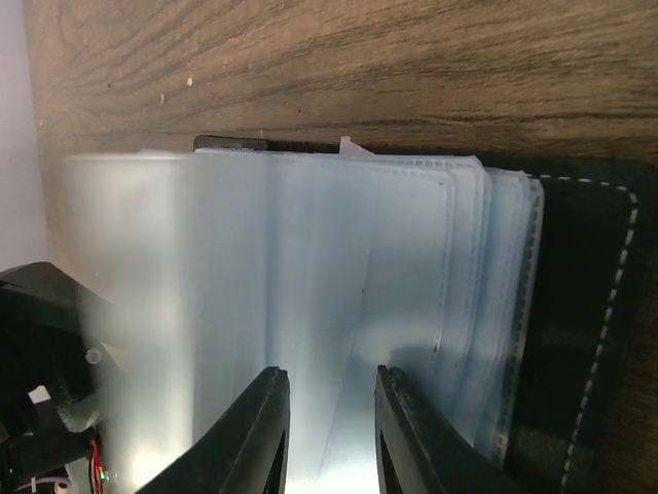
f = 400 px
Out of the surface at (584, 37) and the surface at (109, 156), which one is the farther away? the surface at (109, 156)
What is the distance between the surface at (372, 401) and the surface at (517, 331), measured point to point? around 3.8 centimeters
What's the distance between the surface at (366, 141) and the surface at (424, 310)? around 4.6 centimeters
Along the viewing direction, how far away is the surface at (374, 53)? around 9.6 centimeters
